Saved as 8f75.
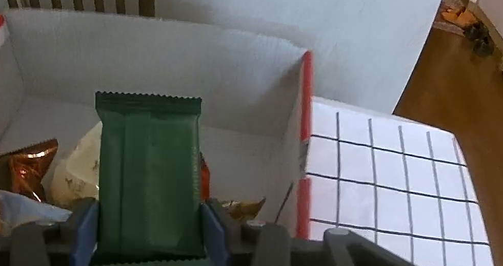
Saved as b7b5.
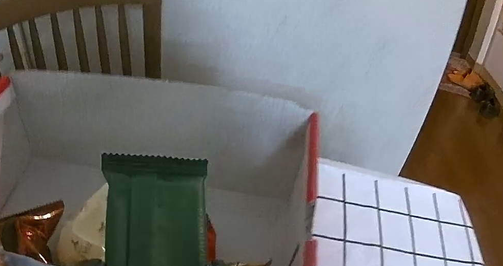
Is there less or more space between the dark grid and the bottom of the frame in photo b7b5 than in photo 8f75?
less
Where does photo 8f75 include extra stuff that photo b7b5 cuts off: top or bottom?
bottom
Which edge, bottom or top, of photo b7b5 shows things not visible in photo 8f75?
top
